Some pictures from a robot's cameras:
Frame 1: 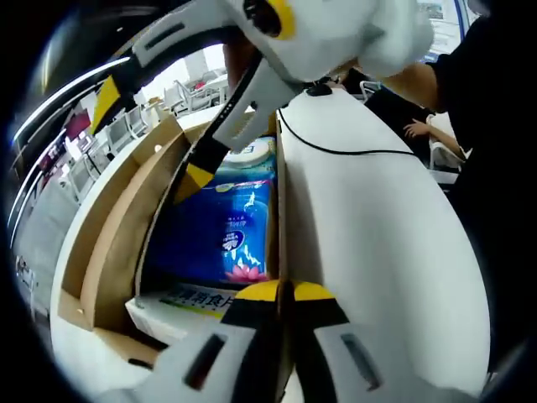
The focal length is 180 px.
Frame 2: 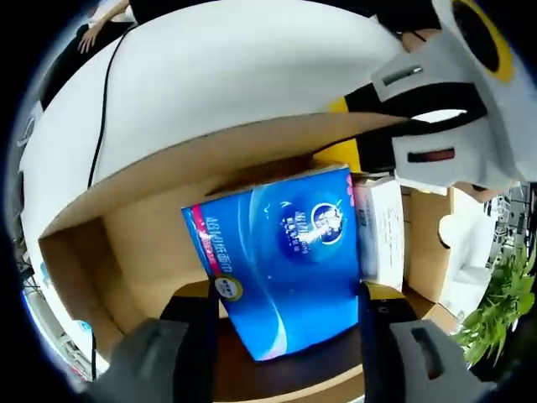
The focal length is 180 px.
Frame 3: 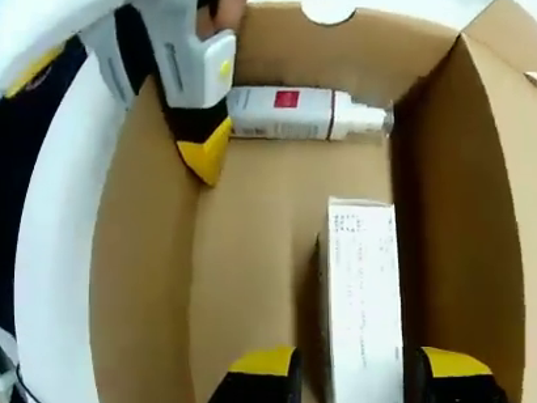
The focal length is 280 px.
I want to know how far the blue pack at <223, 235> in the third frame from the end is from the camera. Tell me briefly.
Maybe 5.3 inches.

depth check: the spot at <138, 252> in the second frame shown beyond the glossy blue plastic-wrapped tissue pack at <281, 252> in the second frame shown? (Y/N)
Y

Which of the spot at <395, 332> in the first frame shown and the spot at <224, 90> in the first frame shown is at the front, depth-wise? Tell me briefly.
The spot at <395, 332> in the first frame shown, by the look of it.

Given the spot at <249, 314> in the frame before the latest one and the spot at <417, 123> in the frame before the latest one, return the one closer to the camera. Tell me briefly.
The nearer one is the spot at <417, 123> in the frame before the latest one.

